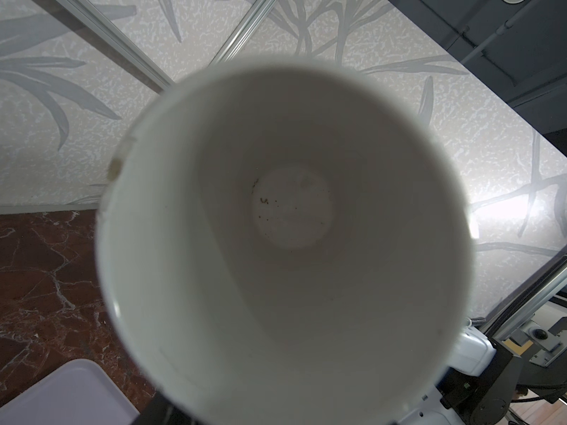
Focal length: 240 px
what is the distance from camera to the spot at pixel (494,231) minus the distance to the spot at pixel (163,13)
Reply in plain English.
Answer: With the spot at pixel (163,13) set to zero depth, the spot at pixel (494,231) sits at 0.219 m.
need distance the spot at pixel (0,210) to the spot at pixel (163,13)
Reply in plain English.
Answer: The direct distance between the spot at pixel (0,210) and the spot at pixel (163,13) works out to 0.493 m.
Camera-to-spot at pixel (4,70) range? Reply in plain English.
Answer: The camera sees the spot at pixel (4,70) at a depth of 0.324 m.
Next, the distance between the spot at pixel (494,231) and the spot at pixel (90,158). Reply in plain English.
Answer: The 3D distance between the spot at pixel (494,231) and the spot at pixel (90,158) comes to 1.072 m.
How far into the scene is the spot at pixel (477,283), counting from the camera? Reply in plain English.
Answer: The depth of the spot at pixel (477,283) is 0.703 m.
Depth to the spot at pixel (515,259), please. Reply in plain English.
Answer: In this image, the depth of the spot at pixel (515,259) is roughly 0.694 m.
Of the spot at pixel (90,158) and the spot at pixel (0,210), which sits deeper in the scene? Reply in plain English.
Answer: Of the pair the spot at pixel (90,158) and the spot at pixel (0,210), the one farther out is the spot at pixel (90,158).
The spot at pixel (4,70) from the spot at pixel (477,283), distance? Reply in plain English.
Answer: The direct distance between the spot at pixel (4,70) and the spot at pixel (477,283) works out to 1.092 m.
